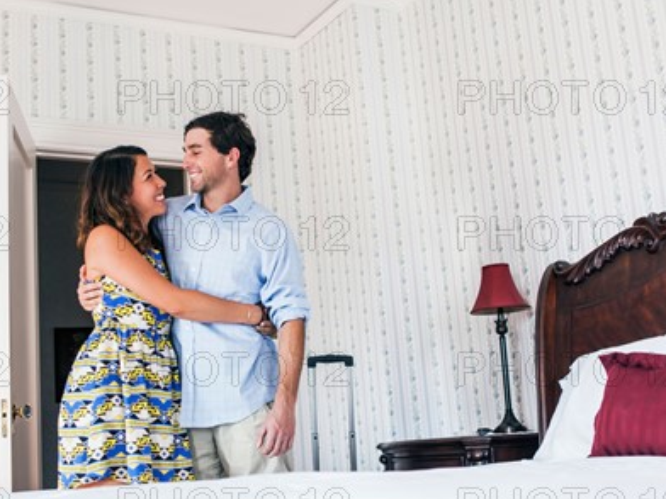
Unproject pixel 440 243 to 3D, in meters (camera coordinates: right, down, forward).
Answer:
(0.47, -0.03, 4.17)

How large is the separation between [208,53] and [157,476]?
119 inches

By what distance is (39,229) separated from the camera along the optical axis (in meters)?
6.67

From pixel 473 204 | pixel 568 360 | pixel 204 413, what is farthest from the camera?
pixel 473 204

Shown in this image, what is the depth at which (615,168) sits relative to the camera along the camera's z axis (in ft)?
11.0

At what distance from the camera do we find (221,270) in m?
2.36

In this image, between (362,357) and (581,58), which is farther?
(362,357)

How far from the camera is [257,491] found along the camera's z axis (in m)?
1.36

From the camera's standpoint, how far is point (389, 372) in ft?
13.8

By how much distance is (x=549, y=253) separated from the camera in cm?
358

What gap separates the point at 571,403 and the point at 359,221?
6.20 feet

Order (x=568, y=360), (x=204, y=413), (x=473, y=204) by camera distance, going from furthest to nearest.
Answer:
(x=473, y=204)
(x=568, y=360)
(x=204, y=413)

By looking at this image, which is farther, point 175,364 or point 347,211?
point 347,211

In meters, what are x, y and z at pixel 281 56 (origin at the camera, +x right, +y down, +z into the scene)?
(-0.27, -1.00, 4.91)

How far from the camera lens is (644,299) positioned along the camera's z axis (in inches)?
116

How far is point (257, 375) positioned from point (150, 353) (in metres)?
0.27

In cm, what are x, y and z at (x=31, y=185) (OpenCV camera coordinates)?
(-132, -28, 408)

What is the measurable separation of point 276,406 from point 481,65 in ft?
7.48

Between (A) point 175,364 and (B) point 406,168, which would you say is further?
(B) point 406,168

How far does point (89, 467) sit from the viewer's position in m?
2.09

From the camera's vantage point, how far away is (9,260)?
304 centimetres

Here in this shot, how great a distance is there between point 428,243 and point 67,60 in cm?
188

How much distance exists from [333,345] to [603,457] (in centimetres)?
239
